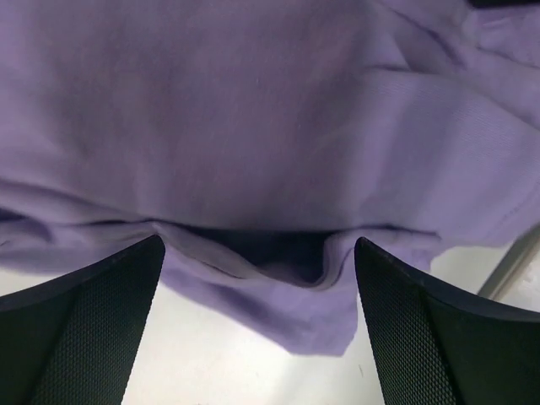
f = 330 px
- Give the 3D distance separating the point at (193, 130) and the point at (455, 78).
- 12 cm
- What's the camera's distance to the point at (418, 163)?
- 15 cm
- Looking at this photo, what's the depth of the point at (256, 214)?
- 16 cm
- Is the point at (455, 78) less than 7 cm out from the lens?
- no
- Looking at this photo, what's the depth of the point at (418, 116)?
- 14 cm
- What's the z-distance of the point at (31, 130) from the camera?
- 13 cm
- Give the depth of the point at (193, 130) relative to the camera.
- 14 cm
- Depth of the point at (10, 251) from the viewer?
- 15 cm
